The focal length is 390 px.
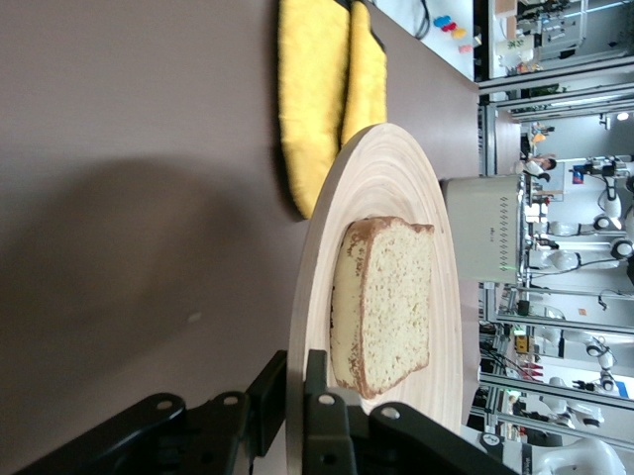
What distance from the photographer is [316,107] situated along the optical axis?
1.259 ft

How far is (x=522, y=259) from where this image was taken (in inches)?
34.30

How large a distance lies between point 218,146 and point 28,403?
0.196 m

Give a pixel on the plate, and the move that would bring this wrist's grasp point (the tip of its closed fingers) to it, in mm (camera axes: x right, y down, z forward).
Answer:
[387,189], offset (51, -94, 68)

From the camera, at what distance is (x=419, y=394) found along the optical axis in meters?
0.276

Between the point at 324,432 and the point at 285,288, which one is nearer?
the point at 324,432

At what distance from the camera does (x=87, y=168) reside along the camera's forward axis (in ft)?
0.681

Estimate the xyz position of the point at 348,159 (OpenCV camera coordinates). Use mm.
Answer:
(13, -38, 180)

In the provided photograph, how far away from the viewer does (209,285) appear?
28.7 centimetres

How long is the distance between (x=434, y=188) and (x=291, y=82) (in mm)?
165

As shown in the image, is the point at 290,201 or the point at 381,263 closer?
the point at 381,263

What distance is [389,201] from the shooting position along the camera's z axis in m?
0.238

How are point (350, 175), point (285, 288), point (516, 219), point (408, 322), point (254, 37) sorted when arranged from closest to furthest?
1. point (350, 175)
2. point (408, 322)
3. point (254, 37)
4. point (285, 288)
5. point (516, 219)

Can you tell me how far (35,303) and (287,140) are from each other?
0.230 m

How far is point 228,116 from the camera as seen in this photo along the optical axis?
301 mm

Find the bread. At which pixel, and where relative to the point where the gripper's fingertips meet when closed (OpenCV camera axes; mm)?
[391, 296], offset (51, -32, 52)

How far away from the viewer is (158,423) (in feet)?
0.343

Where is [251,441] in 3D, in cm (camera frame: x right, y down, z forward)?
(-1.7, 5.0, 9.5)

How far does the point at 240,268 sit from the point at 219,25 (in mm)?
189
